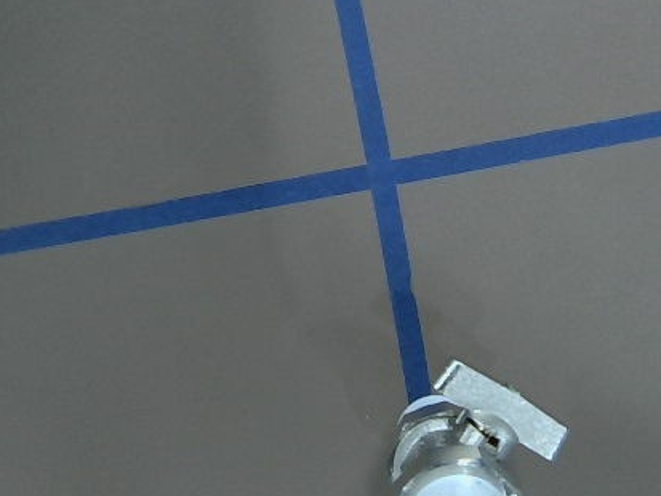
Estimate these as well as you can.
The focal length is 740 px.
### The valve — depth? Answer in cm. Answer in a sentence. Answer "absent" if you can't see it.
I'd estimate 22.4 centimetres.

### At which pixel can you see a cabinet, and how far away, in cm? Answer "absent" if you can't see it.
absent

